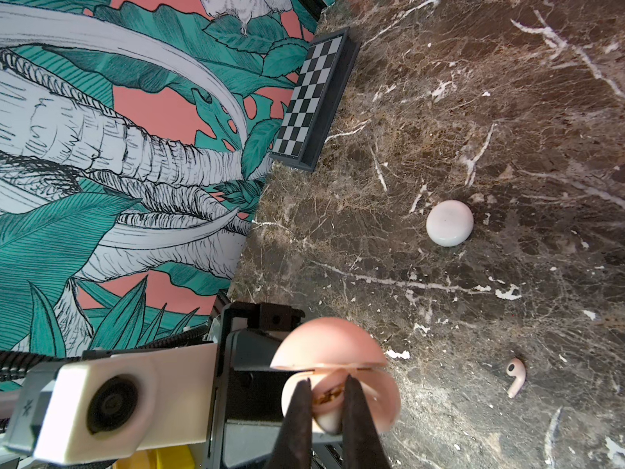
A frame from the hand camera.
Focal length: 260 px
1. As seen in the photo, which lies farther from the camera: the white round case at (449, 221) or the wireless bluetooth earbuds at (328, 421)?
white round case
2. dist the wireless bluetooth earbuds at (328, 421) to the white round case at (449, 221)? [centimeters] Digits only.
25.3
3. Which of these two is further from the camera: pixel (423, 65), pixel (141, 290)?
pixel (141, 290)
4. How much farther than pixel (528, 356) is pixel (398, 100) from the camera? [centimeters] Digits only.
18.6
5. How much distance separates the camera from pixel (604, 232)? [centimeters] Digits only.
20.8
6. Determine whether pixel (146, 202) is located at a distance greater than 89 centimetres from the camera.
No.
